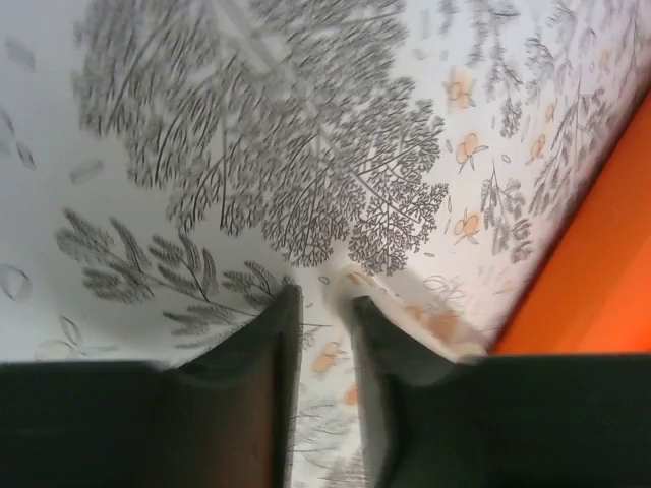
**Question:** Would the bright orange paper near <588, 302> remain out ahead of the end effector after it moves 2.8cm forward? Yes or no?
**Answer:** yes

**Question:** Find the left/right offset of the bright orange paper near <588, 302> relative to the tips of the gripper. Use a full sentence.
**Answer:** The off-center distance of the bright orange paper near <588, 302> from the gripper centerline is 18.0cm to the right.

